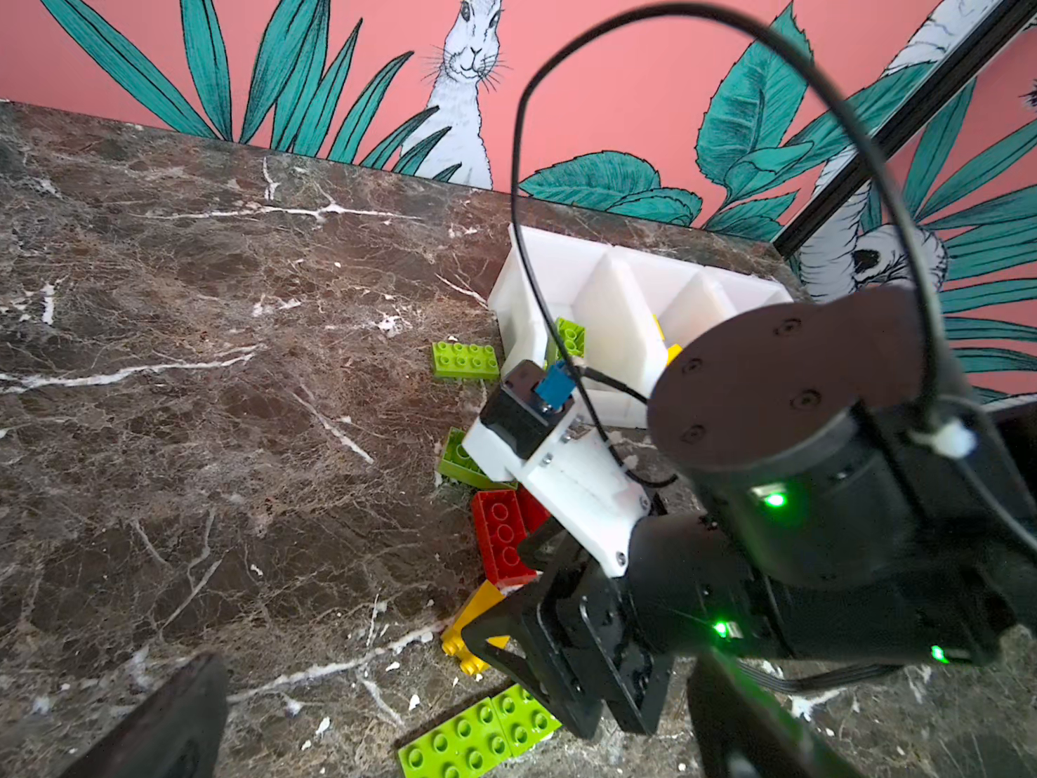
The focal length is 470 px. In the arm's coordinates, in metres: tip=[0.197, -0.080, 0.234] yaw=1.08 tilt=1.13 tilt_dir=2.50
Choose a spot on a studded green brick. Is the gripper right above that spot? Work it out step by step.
Studded green brick: at (459, 361)
Where the gripper would land: (326, 747)
Gap right in the picture ~ 0.081 m
Gap up in the picture ~ 0.281 m
Picture right, in the arm's axes = (cos(yaw), sin(yaw)) = (cos(1.08), sin(1.08)) = (0.471, 0.882)
Picture up, in the arm's axes = (-sin(yaw), cos(yaw)) = (-0.882, 0.471)
Move = gap right * picture right + gap up * picture up = 0.081 * (0.471, 0.882) + 0.281 * (-0.882, 0.471) = (-0.210, 0.204) m
New position = tip + move = (0.197, -0.080) + (-0.210, 0.204) = (-0.013, 0.124) m
Distance to move = sqrt((-0.210)**2 + 0.204**2) = 0.293 m
Lined up (within 0.02 m)? 0.293 >= 0.02, so no
